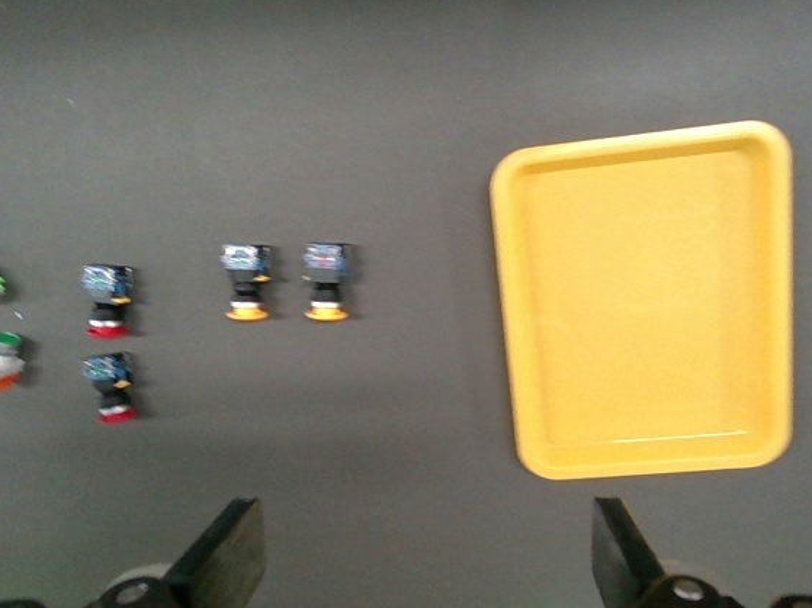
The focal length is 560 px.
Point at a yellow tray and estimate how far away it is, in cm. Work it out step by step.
Pixel: (645, 296)
Opposite edges: (637, 135), (663, 473)
Size in pixels = √((663 − 637)² + (473 − 135)²) = 339 px
Physical size ≈ 33.5 cm
Distance = focal length × physical size ÷ size in pixels = 560 × 33.5 ÷ 339 = 55.3 cm
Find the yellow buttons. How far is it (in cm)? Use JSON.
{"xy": [246, 282], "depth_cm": 57.8}
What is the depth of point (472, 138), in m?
0.55
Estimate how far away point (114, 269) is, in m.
0.60
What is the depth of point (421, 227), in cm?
57.1
